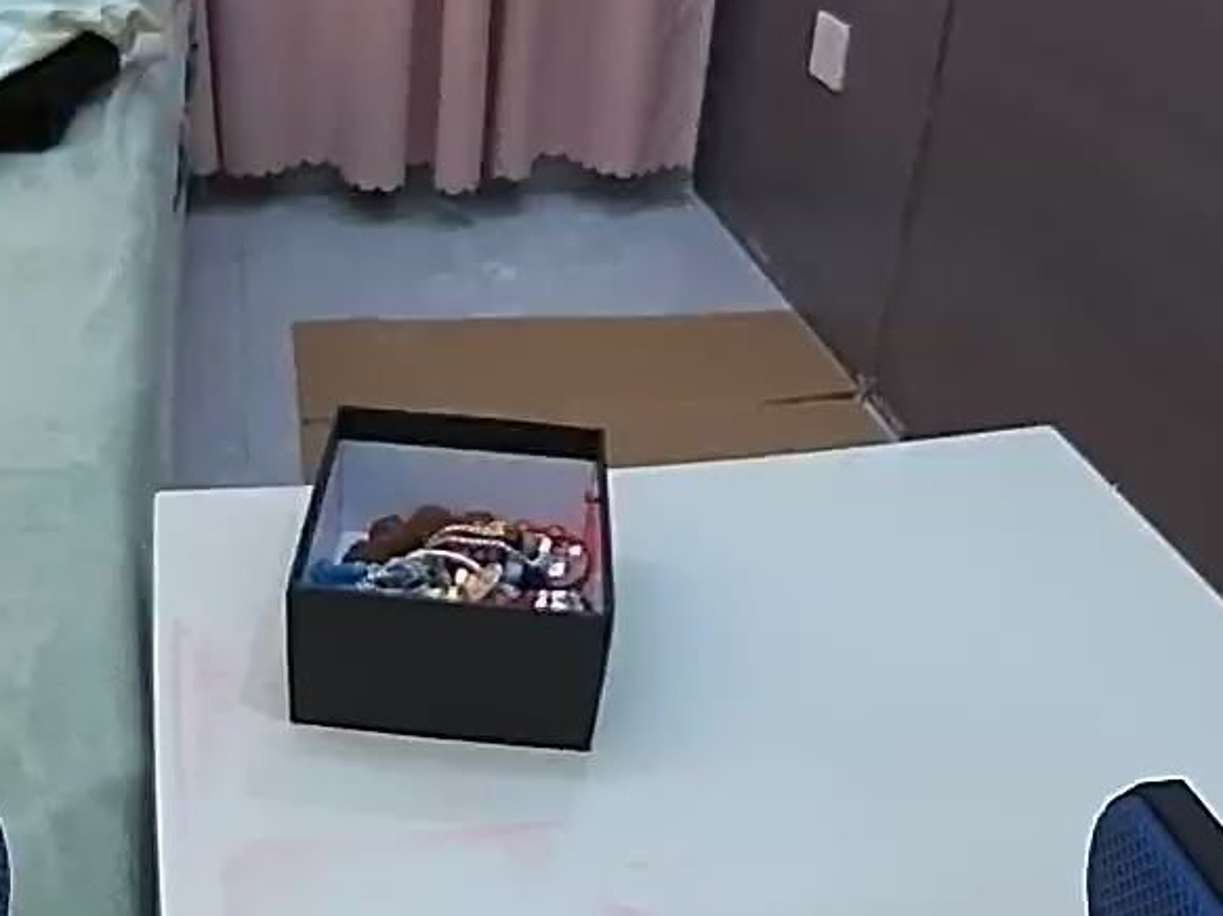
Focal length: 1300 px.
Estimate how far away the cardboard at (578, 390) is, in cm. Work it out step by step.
Real span ≈ 67.6 cm
Opposite edges: (298, 396), (853, 385)
Apparent span = √((853 - 298)² + (396 - 385)²) = 555 px
Distance from the camera = focal length · real span / apparent span = 1300 · 67.6 / 555 = 158.3 cm
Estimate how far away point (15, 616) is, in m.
0.454
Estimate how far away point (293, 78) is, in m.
1.835
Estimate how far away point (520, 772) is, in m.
0.413
